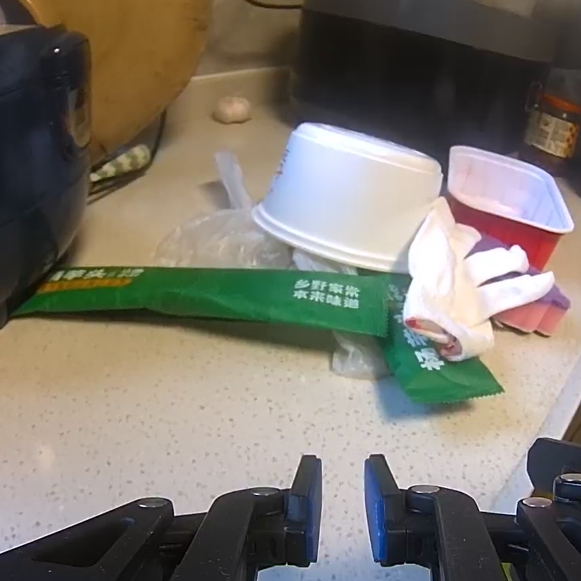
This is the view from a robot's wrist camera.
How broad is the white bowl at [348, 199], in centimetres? 10.8 centimetres
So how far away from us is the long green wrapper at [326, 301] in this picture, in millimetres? 306 millimetres
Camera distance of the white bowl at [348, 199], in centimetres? 33.3 centimetres
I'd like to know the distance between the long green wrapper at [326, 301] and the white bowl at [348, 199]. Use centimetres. 7.8 centimetres
